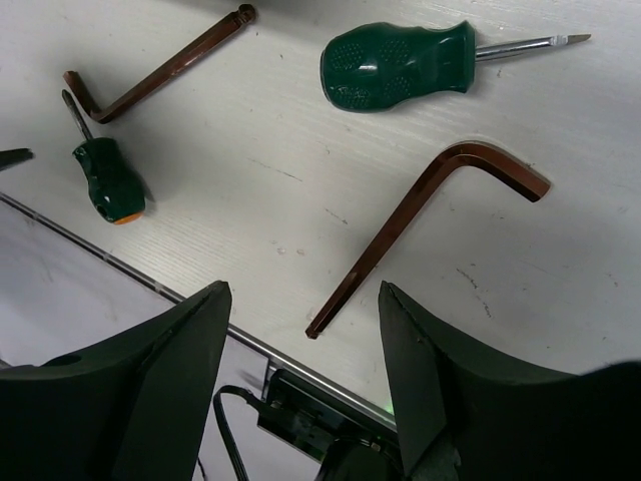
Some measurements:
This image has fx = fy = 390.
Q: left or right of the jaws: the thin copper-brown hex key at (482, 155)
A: right
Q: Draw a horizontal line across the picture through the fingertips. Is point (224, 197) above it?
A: yes
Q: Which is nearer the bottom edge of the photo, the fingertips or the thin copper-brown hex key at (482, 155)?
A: the fingertips
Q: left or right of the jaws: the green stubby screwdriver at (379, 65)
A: right
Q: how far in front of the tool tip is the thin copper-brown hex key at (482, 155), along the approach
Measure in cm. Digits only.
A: 5.8
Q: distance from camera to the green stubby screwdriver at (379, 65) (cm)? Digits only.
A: 14.9
